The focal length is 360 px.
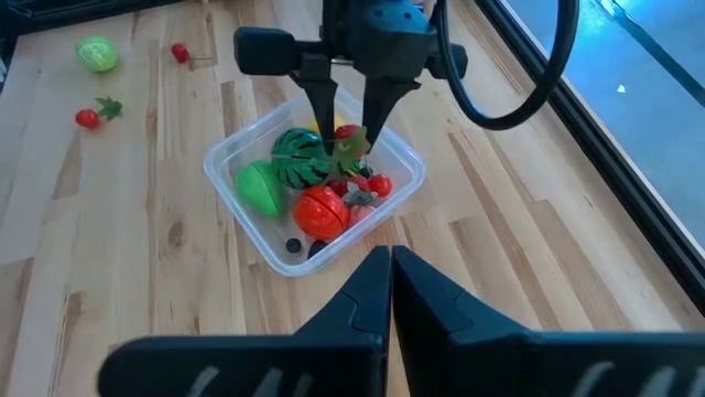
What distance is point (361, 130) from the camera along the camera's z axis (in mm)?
322

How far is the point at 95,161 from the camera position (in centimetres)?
44.2

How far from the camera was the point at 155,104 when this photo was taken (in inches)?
18.97

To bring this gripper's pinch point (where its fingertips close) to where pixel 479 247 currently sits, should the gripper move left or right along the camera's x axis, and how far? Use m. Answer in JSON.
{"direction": "right", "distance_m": 0.114}

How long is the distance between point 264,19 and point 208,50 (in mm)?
99

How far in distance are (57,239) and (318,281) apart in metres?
0.297

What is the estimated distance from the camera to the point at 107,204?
41.3cm

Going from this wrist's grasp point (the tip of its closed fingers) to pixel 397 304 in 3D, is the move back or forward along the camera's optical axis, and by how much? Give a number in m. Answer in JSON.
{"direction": "back", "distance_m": 0.018}

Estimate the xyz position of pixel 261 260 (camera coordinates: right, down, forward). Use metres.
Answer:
(-0.100, 0.063, 0.374)

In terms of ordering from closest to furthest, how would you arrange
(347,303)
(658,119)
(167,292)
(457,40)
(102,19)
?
(347,303) → (167,292) → (457,40) → (102,19) → (658,119)

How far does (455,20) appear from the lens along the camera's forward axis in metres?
0.530

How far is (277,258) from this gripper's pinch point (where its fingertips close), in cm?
25.6

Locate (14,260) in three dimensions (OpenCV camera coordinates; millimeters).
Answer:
(-370, 65, 386)

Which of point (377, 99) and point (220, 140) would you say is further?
point (220, 140)

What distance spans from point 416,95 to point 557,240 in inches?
9.45

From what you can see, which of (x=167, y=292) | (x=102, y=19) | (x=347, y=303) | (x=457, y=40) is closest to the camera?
(x=347, y=303)

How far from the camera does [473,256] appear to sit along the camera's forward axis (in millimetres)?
366

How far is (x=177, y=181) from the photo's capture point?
0.423m

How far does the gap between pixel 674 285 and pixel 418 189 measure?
262 millimetres

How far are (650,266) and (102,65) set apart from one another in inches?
27.88

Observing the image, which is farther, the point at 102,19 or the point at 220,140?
the point at 102,19

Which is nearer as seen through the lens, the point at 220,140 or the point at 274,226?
the point at 274,226

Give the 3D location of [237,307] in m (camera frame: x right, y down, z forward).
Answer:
(-0.118, 0.105, 0.352)

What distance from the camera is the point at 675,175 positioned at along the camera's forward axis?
4.297 feet

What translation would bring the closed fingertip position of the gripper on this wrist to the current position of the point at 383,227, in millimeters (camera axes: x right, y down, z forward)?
(17, 11, 275)

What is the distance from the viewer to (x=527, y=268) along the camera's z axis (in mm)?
357

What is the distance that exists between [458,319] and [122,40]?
66.7 centimetres
